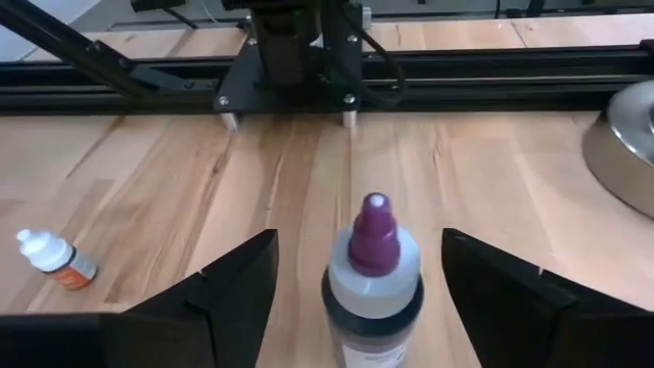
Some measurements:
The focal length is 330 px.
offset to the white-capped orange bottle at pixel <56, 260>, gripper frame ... 16 cm to the left, 5 cm down, 6 cm forward
